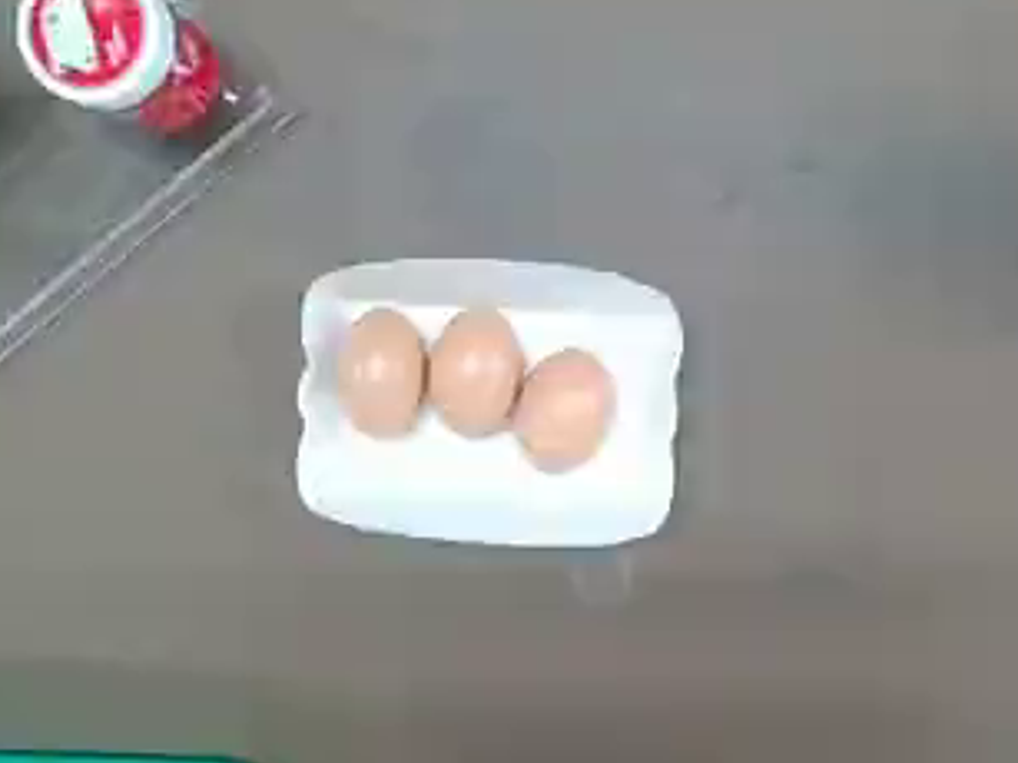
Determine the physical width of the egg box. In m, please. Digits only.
0.174
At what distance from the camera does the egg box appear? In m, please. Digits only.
0.608
